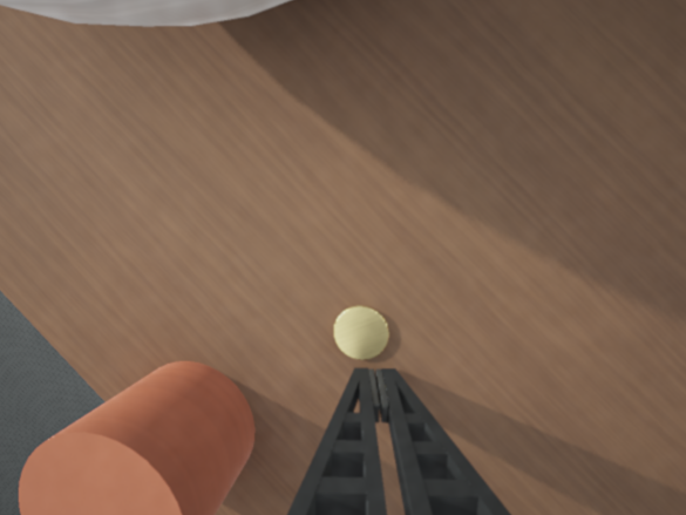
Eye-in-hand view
[request] The cylinder at x=142, y=460 is how far from the camera?
[reply] approx. 74 mm
[request] What's the depth of the coin at x=361, y=332 in this frame?
[reply] approx. 99 mm
[request] Tell me the distance from the camera to the surface at x=182, y=204.
[reply] approx. 105 mm
[request] Looking at this photo, what's the depth of the surface at x=39, y=68?
[reply] approx. 107 mm
[request] How far off is the surface at x=42, y=378 from whoever took this picture?
[reply] approx. 1040 mm
[request] Next, the distance between the coin at x=361, y=332 and the cylinder at x=142, y=460.
[reply] approx. 67 mm
